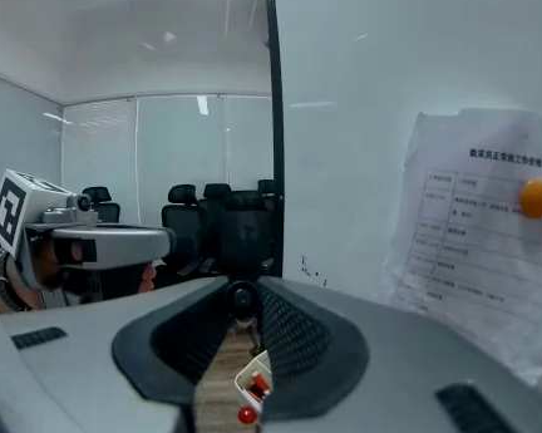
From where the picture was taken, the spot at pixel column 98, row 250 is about 114 millimetres away.
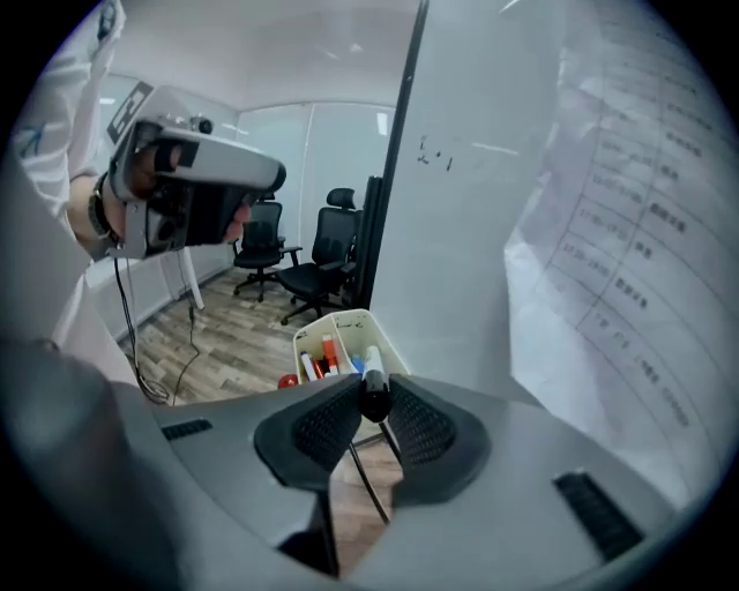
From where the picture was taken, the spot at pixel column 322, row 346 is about 230 millimetres away.
